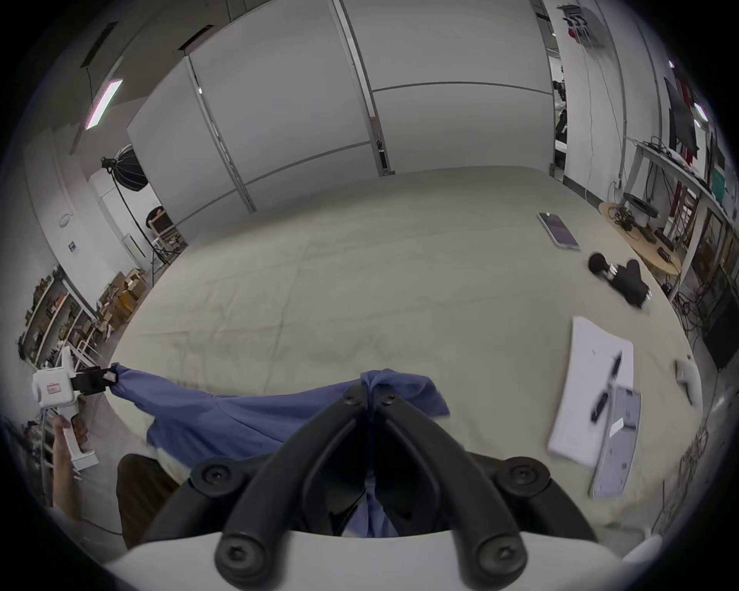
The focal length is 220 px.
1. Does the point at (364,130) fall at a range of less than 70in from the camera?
yes
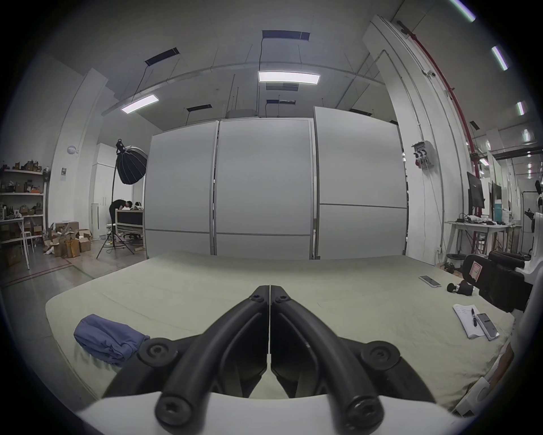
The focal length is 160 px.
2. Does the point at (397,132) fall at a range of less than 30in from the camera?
no
